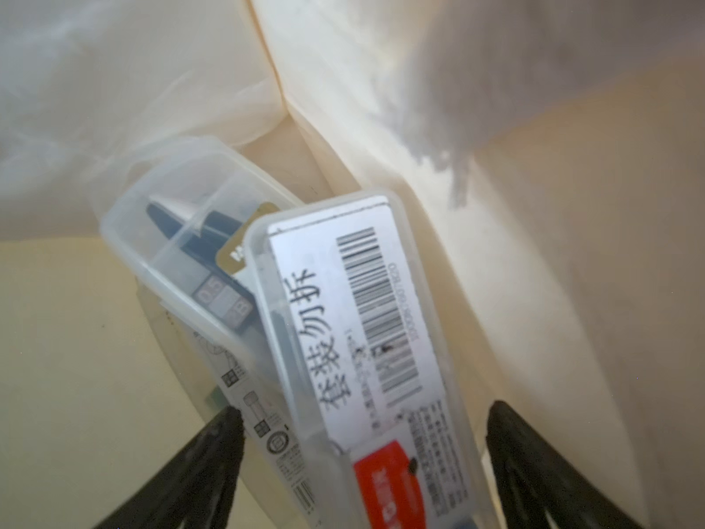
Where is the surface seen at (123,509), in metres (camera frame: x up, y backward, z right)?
(-0.047, -0.065, -0.047)

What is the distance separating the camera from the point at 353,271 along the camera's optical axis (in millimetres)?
73

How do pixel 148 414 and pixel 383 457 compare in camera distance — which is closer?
pixel 383 457

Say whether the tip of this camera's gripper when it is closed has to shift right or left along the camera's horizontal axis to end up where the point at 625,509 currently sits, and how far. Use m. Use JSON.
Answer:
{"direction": "right", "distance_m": 0.074}

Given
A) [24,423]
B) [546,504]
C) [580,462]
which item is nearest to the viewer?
[546,504]

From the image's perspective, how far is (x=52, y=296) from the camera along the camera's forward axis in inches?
5.82

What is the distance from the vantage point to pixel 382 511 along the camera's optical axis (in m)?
0.071

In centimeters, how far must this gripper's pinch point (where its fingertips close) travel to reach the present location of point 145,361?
11.9

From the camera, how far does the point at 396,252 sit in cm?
7.5

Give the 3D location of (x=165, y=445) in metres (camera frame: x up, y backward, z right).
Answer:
(-0.082, -0.152, -0.091)

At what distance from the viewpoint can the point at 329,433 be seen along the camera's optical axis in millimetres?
70

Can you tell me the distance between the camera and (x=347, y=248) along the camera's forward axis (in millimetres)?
74

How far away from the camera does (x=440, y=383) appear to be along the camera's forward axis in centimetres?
7.5

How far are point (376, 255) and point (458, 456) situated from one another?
0.052m

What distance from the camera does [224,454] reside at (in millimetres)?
87

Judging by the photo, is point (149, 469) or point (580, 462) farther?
point (149, 469)

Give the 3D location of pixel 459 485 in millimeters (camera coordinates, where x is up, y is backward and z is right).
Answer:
(-52, -75, 27)

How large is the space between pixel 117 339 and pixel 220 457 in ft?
0.334

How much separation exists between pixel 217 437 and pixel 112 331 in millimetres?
103

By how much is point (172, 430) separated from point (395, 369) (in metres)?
0.137

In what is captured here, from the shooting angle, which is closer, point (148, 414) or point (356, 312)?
point (356, 312)

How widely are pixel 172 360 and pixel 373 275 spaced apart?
0.129 meters

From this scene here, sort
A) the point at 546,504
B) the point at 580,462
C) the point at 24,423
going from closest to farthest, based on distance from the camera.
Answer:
the point at 546,504, the point at 580,462, the point at 24,423

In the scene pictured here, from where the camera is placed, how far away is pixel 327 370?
71 mm

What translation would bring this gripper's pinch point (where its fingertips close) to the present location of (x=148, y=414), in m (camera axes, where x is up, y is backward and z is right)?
(-0.021, -0.055, -0.104)

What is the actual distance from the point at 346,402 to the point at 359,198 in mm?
46

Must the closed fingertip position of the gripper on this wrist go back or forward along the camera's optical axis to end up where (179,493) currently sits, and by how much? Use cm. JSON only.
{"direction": "back", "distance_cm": 2.5}
